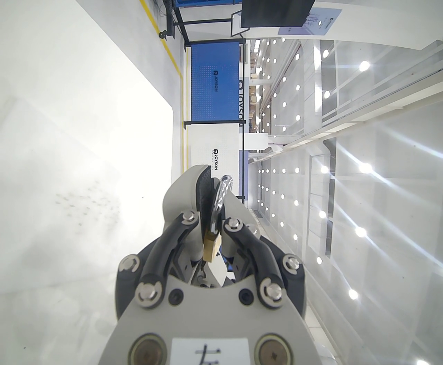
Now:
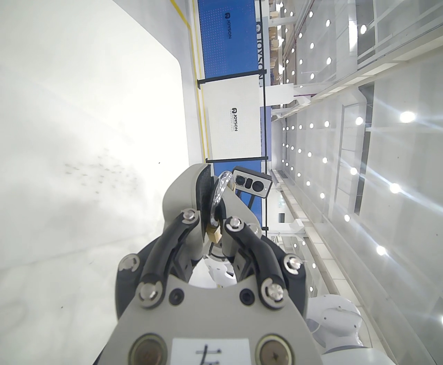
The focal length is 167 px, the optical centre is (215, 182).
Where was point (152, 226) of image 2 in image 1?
hidden
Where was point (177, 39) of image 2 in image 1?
[169, 85]
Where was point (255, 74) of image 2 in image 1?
[236, 123]
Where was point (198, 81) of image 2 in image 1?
[184, 122]
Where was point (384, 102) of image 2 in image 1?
[345, 155]
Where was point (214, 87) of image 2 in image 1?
[199, 129]
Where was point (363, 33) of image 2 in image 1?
[326, 97]
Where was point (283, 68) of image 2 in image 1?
[259, 120]
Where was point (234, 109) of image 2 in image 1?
[216, 150]
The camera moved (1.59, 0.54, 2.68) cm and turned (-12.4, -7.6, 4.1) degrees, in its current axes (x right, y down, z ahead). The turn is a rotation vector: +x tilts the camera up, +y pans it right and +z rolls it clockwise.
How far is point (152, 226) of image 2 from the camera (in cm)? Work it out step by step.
Same point in image 1: hidden, so can't triangulate
Depth by eye ≈ 40.5 cm
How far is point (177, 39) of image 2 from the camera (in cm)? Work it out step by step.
Same point in image 1: (169, 85)
Lens distortion: too large to triangulate
Depth by eye ≈ 200.1 cm
